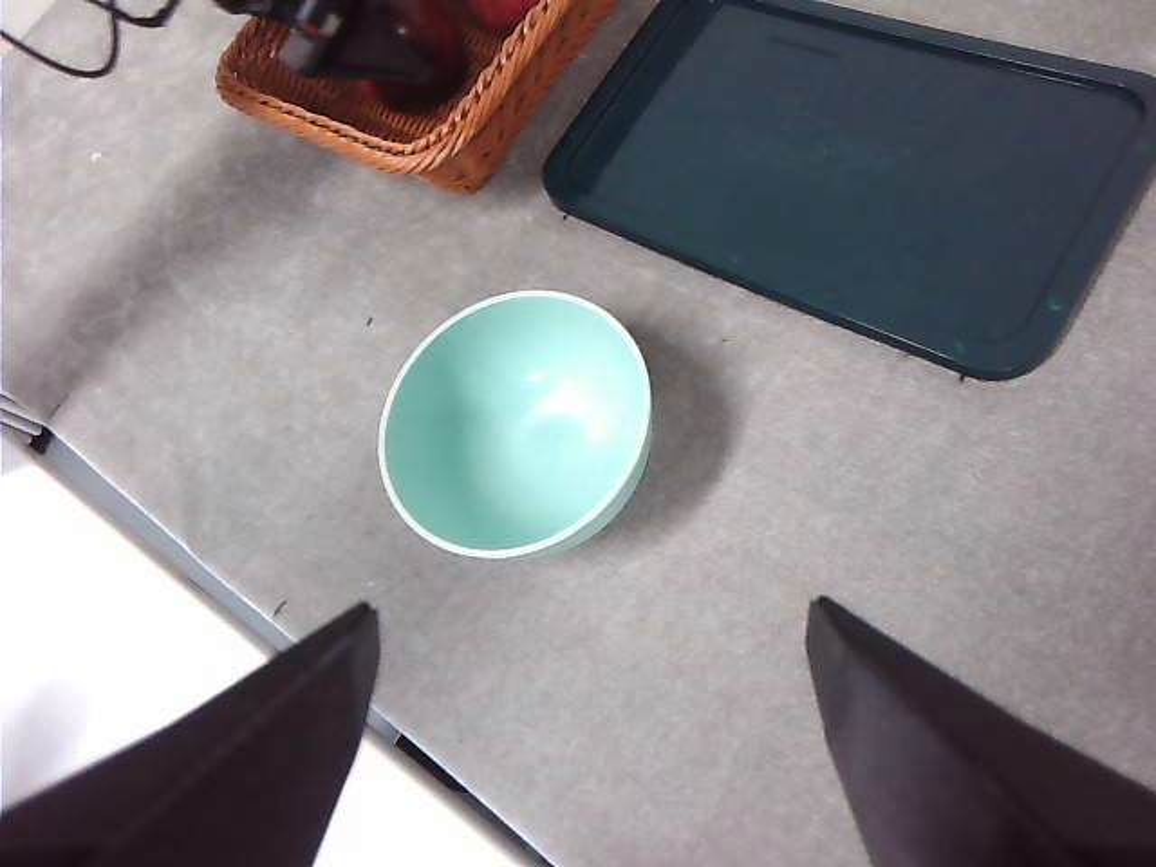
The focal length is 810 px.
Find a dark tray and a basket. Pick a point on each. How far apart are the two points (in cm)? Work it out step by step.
Dark tray: at (925, 188), depth ~ 37.8 cm
Basket: at (456, 145), depth ~ 40.3 cm
Difference in the image plane ~ 22.3 cm
Depth difference = 40.3 - 37.8 = 2.5 cm
Distance = sqrt(difference in the image plane**2 + depth difference**2) = sqrt(22.3**2 + 2.5**2) = 22.4 cm
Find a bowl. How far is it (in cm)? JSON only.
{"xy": [515, 419], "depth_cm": 39.0}
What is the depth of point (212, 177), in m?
0.540
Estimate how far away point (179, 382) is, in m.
0.477
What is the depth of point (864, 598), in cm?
32.1
